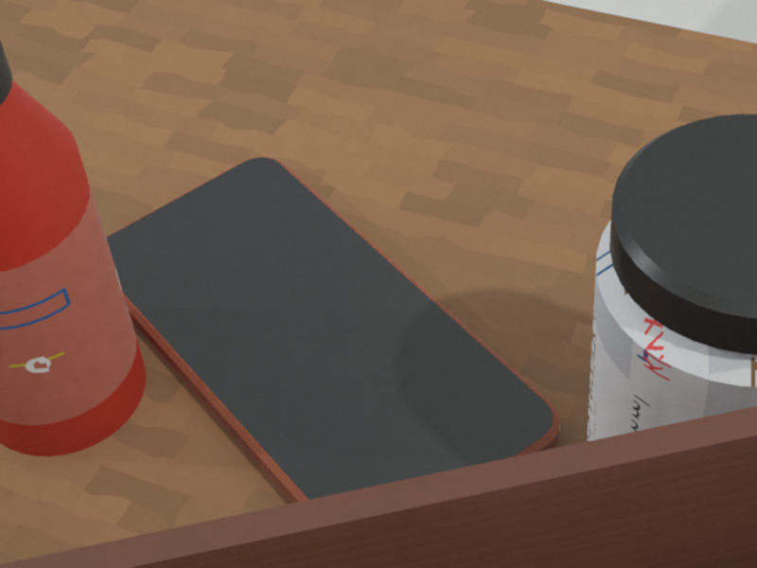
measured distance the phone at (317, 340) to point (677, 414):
140 mm
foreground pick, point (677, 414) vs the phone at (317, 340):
point (677, 414)
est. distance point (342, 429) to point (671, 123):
168 mm
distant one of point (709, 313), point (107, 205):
point (107, 205)
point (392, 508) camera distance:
244 mm
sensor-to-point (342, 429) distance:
396 mm
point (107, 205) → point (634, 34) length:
198 mm
